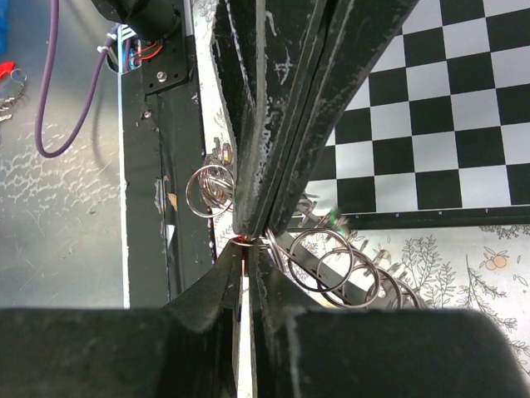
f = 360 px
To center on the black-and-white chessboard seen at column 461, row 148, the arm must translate right.
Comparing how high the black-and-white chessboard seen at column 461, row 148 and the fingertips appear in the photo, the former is higher.
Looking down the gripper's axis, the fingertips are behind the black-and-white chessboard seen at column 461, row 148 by 0.159 m.
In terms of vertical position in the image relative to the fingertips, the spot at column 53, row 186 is further up.
